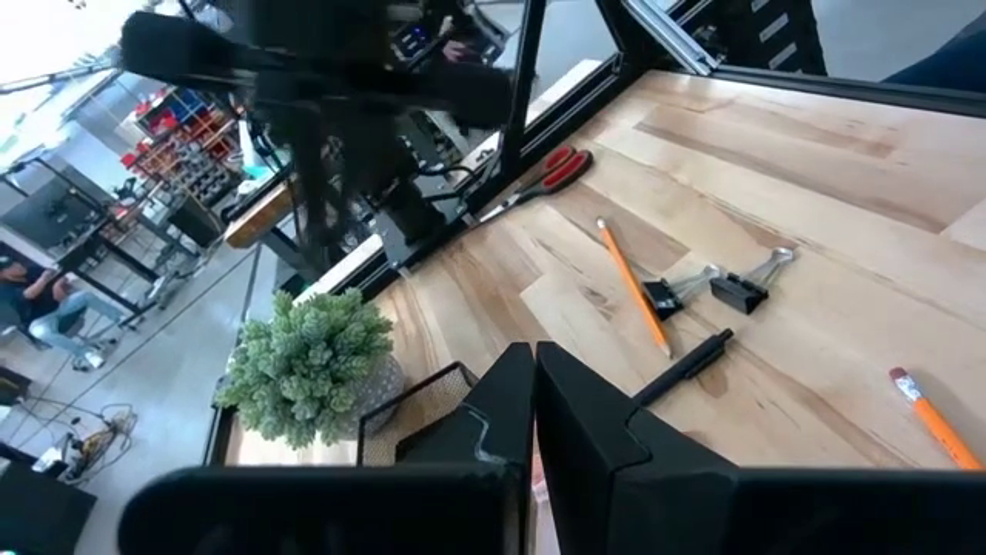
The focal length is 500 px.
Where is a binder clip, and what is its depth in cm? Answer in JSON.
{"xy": [669, 295], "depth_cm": 37.7}
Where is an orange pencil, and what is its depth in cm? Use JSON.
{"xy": [943, 432], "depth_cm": 22.7}
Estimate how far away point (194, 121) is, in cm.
463.7
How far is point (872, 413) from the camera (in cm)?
25.4
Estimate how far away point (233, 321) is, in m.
3.62
